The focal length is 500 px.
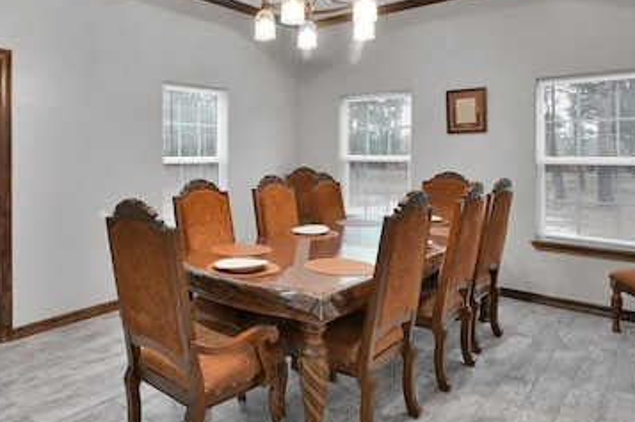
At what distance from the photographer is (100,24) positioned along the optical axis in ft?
12.0

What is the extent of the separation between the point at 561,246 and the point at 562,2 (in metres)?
2.01

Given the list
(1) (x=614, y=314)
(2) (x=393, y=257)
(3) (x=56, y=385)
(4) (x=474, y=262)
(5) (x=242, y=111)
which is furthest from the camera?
(5) (x=242, y=111)

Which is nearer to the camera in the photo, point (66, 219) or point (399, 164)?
point (66, 219)

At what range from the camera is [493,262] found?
12.1ft

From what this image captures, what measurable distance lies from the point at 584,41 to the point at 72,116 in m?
4.11

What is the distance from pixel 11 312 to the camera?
3282 millimetres

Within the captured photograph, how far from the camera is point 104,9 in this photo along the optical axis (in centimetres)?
366

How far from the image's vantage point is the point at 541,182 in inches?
186

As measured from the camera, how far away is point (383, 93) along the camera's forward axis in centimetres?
535

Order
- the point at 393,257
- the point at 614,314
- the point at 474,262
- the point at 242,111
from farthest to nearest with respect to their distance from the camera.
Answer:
the point at 242,111
the point at 614,314
the point at 474,262
the point at 393,257

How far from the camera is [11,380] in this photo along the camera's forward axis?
9.11ft

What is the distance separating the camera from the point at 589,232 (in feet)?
15.2

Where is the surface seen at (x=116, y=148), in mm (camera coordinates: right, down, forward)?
(-1657, -515, 3894)

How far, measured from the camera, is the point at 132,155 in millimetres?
4037

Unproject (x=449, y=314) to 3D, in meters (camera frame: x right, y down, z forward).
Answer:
(0.71, 0.56, 3.08)

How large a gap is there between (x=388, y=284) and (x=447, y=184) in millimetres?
2655

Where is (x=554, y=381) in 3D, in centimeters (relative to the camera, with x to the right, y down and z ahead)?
(128, 93, 322)

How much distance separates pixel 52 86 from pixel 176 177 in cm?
149

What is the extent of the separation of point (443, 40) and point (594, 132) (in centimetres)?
150

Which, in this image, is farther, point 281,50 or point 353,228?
point 281,50

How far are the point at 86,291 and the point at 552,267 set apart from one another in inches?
152

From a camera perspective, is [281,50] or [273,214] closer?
[273,214]
